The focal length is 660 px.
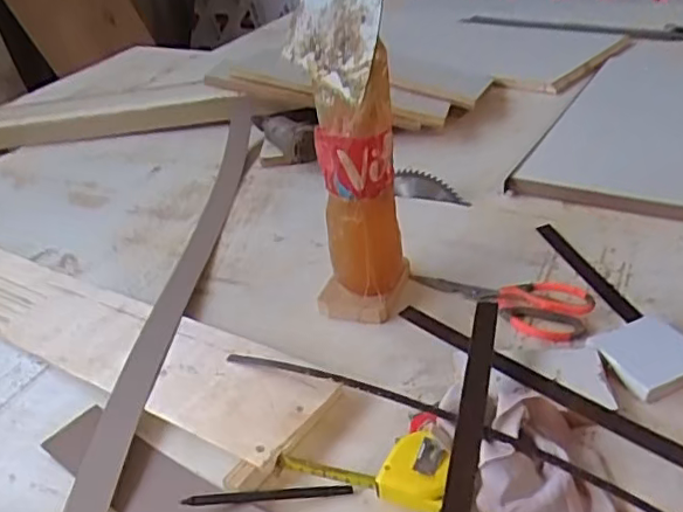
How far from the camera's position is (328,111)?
2.098 feet

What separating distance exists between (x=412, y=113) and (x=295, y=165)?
0.725 feet

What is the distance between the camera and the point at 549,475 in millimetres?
518

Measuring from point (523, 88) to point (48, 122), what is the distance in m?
0.948

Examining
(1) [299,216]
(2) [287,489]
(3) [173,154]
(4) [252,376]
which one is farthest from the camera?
(3) [173,154]

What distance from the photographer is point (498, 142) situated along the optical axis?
45.34 inches

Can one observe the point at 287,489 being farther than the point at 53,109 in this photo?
No

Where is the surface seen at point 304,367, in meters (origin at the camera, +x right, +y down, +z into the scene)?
(-0.035, 0.106, 0.628)

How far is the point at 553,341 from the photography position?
2.180ft

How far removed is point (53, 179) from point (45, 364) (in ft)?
1.658

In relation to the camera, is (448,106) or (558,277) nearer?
(558,277)

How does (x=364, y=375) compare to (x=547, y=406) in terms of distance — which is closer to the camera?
(x=547, y=406)

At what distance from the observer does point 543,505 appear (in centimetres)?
49.3

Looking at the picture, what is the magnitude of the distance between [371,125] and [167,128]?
74.3cm

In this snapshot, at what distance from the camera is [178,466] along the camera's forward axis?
1.904ft

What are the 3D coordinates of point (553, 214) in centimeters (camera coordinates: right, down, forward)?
(28.0, -5.5, 87.5)

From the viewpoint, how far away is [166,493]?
556mm

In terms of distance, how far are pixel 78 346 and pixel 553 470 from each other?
504mm

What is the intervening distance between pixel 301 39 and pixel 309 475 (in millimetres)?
405

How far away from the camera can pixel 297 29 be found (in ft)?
2.138

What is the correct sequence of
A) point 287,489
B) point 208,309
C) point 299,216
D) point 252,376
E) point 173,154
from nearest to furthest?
point 287,489, point 252,376, point 208,309, point 299,216, point 173,154

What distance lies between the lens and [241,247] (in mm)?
870

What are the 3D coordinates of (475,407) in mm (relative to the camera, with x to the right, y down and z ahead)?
(114, 129, 562)
